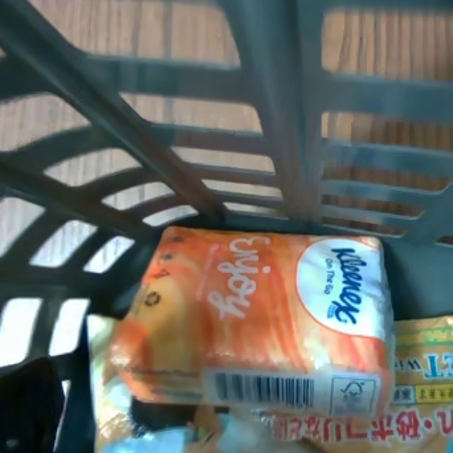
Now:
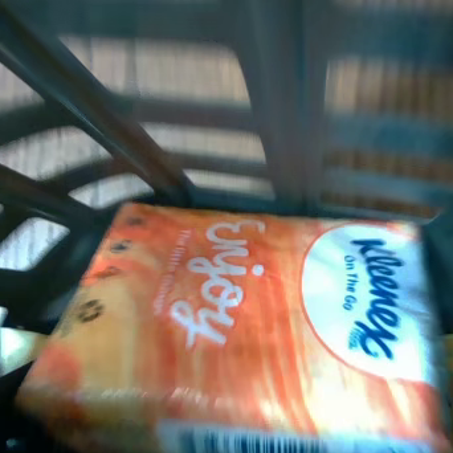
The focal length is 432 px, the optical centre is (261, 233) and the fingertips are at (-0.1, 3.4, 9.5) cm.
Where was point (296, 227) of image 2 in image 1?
[291, 240]
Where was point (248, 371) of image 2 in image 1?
[261, 334]
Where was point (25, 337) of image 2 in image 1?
[106, 320]
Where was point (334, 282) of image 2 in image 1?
[318, 276]
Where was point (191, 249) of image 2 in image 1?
[219, 257]
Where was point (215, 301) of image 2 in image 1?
[237, 290]
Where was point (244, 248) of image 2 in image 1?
[256, 255]
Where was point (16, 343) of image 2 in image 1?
[99, 325]
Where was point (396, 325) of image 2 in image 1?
[359, 303]
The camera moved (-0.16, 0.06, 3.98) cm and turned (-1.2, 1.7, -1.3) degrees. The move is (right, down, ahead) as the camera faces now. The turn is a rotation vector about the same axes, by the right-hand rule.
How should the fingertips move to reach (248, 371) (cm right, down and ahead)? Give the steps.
In image 1: (261, 334)
Lens distortion: small
Corrected for the turn = (261, 334) rotated by (1.2, -1.7, 1.3) degrees = (246, 324)
Disparity in y = 324 - 371 = -47 px
Pixels from centre = 324 - 233 = 91 px
Depth = (focal length × move down - pixels from centre × move ahead) / disparity = (432 × 0.06 - 91 × 3.98) / (-47) = (25.92 - 362.18) / (-47) = -336.26 / (-47) = 7.2 cm
Right of the camera = (x - centre x) × depth / focal length = (248 - 261) × 7.2 / 432 = -0.2 cm
Down from the camera = (y - centre y) × depth / focal length = (371 - 233) × 7.2 / 432 = 2.3 cm
Offset = (right, down, depth) - fingertips = (-0.2, 2.3, 7.2) - (-0.1, 3.4, 9.5) = (-0.1, -1.1, -2.3) cm
Between the fingers? no
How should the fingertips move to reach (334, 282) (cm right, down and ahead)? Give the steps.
In image 1: (318, 276)
Lens distortion: small
Corrected for the turn = (318, 276) rotated by (1.2, -1.7, 1.3) degrees = (304, 268)
Disparity in x = 304 - 334 = -30 px
Pixels from centre = 304 - 261 = 43 px
Depth = (focal length × move right - pixels from centre × move ahead) / disparity = (432 × (-0.16) - 43 × 3.98) / (-30) = (-69.12 - 171.14) / (-30) = -240.26 / (-30) = 8.0 cm
Right of the camera = (x - centre x) × depth / focal length = (334 - 261) × 8.0 / 432 = 1.4 cm
Down from the camera = (y - centre y) × depth / focal length = (282 - 233) × 8.0 / 432 = 0.9 cm
Offset = (right, down, depth) - fingertips = (1.4, 0.9, 8.0) - (-0.1, 3.4, 9.5) = (1.5, -2.5, -1.5) cm
Between the fingers? no
